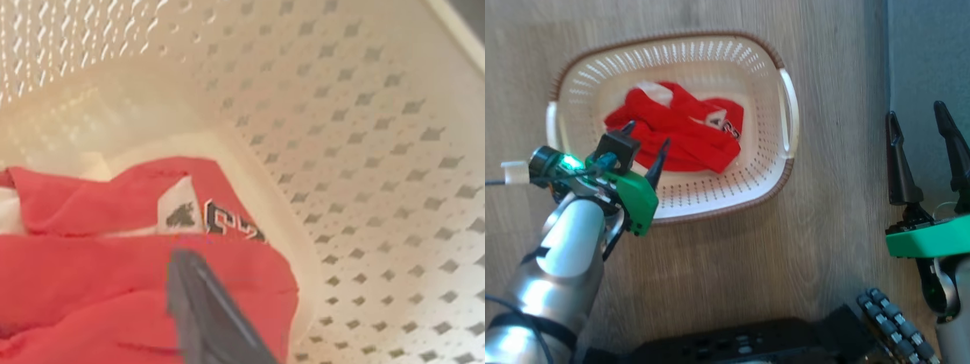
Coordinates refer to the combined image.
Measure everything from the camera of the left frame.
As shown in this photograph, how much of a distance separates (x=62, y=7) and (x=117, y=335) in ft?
0.439

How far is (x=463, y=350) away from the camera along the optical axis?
0.226 meters

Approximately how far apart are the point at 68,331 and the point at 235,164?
140 mm

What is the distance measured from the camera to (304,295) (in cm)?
30.3

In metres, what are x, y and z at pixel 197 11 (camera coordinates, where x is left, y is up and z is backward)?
(0.020, 0.075, -0.256)

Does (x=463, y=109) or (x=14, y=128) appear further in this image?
(x=14, y=128)

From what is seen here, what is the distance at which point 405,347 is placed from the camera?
247mm

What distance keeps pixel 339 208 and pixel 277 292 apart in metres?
0.057

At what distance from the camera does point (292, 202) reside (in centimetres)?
30.2

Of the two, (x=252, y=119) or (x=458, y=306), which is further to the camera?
(x=252, y=119)

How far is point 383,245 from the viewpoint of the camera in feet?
0.889

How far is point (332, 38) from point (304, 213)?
0.091 m

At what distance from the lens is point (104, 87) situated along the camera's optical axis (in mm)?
293

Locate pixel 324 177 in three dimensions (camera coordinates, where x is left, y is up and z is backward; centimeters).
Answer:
(-3.5, 0.2, -28.1)

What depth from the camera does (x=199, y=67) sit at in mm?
285

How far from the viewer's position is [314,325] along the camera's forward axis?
0.289 metres
